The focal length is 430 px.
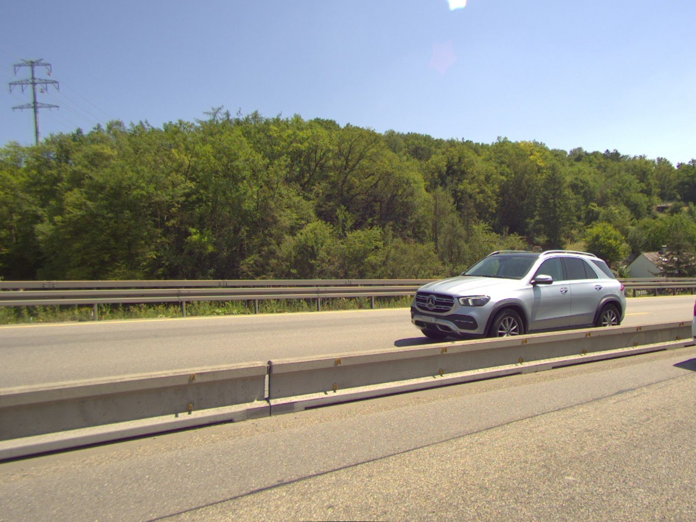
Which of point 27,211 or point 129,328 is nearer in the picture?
point 129,328

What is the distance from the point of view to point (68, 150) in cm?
6900

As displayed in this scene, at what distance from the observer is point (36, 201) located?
65779 millimetres

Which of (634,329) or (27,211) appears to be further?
(27,211)

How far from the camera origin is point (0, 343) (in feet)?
23.5

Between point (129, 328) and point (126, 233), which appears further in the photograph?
point (126, 233)

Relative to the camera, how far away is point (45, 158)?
6705 centimetres

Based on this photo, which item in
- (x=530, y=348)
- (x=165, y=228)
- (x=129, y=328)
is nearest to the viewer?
(x=530, y=348)

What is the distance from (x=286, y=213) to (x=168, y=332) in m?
47.6

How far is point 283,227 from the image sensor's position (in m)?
56.1

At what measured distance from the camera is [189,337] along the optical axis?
7.91 m

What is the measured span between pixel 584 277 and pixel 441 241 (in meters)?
62.9

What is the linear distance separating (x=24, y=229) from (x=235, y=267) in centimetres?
4475

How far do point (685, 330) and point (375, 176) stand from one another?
60.5 meters

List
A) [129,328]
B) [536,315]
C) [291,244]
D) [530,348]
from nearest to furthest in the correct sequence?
[530,348], [536,315], [129,328], [291,244]

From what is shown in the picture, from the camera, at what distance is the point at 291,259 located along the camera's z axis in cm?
5087

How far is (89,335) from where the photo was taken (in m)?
7.83

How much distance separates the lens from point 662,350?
753cm

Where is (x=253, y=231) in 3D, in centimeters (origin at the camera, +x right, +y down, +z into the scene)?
(-1244, -372, 5620)

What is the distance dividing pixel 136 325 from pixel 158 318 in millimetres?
923

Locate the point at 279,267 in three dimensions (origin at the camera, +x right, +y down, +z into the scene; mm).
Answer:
(-8405, 728, 52696)

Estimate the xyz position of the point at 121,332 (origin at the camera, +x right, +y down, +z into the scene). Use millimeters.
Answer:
(-4335, 1321, 8197)

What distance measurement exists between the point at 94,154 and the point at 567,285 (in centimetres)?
6554
